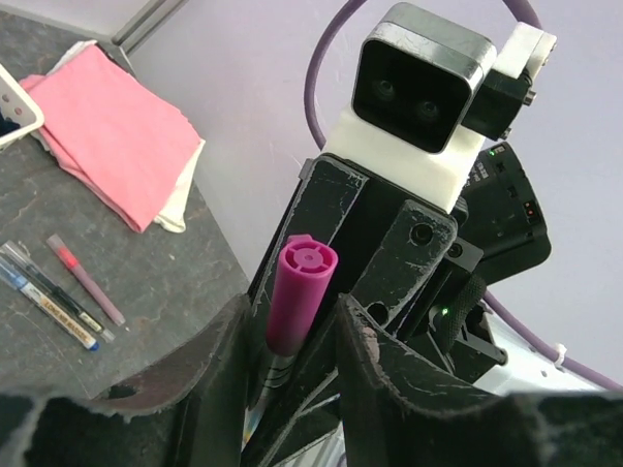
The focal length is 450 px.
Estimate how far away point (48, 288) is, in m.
0.44
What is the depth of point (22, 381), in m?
0.39
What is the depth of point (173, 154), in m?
0.66
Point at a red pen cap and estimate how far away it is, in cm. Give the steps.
Location: (308, 260)
Edge pixels: (274, 287), (318, 305)
Size in pixels = sqrt((318 - 274)**2 + (305 - 287)**2) = 48 px
Real size ~ 1.1 cm
Depth = focal length * real size / size in pixels = 450 * 1.1 / 48 = 10.3 cm
